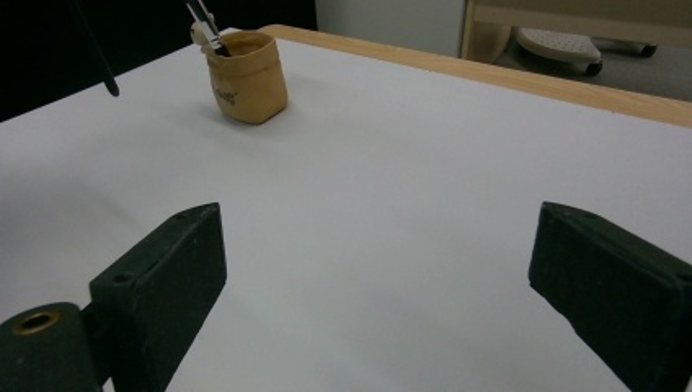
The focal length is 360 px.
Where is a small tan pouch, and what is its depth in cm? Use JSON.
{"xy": [248, 84], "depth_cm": 36.3}
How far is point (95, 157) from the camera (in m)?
0.375
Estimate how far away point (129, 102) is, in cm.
46.5
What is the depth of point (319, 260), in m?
0.252
